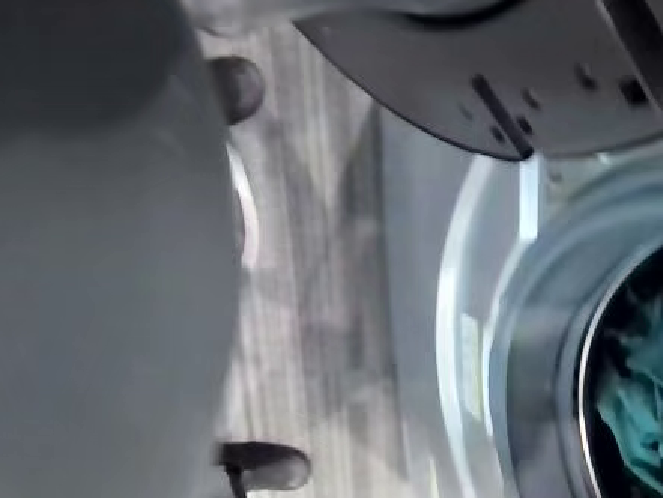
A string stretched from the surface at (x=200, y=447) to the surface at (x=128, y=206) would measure 0.04 metres.
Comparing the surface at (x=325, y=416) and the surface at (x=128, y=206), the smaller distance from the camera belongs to the surface at (x=128, y=206).
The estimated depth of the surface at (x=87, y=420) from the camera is 0.06 metres.
